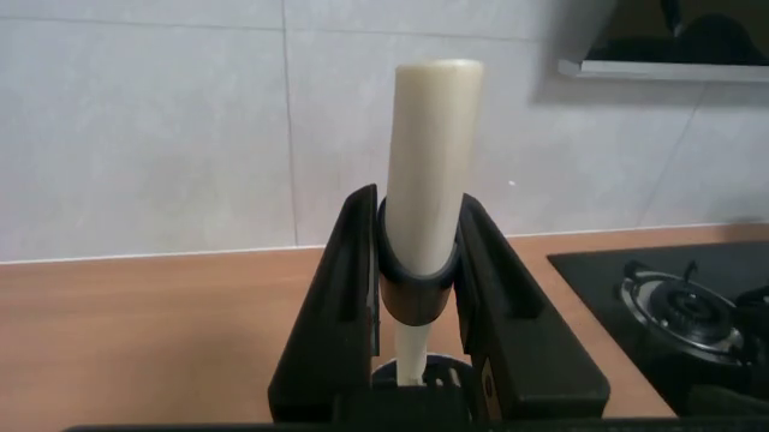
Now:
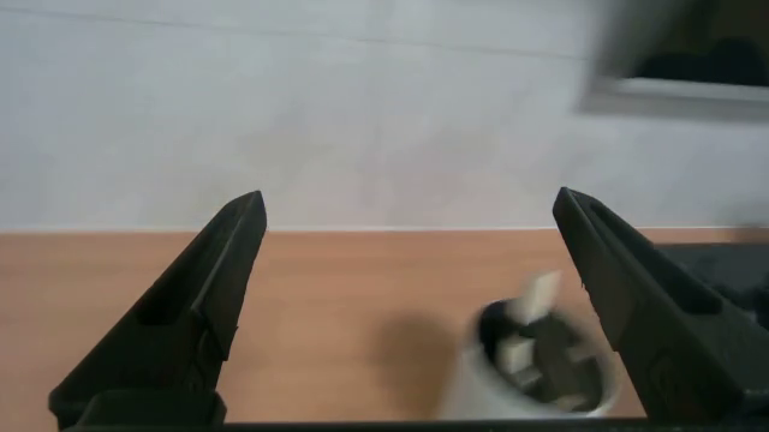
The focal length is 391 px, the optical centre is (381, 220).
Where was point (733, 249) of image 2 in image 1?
[729, 250]
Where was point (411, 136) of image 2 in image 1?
[340, 141]
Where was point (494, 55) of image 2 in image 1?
[426, 41]
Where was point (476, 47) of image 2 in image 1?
[403, 32]
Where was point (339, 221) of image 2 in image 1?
[271, 241]
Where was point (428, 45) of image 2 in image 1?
[344, 32]
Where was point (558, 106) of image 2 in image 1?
[511, 97]
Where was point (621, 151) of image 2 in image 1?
[592, 146]
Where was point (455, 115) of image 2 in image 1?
[390, 114]
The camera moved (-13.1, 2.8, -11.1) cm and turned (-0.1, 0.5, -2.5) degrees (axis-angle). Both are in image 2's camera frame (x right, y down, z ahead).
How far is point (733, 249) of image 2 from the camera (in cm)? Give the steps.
In image 1: (729, 250)
Lens distortion: too large to triangulate
Depth by eye ≈ 101.1 cm
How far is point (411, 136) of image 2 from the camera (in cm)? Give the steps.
In image 1: (340, 141)
Lens distortion: small
With the camera's turn undone = (340, 141) rotated by (0.1, -0.5, 2.5) degrees = (340, 138)
Shift in x = 340 - 411 = -71 px
Pixels from centre = 340 - 381 = -41 px
Depth = (focal length × move right - pixels from centre × move ahead) / shift = (391 × (-13.1) - (-41) × (-11.1)) / (-71) = (-5122.1 - 455.1) / (-71) = -5577.2 / (-71) = 78.6 cm
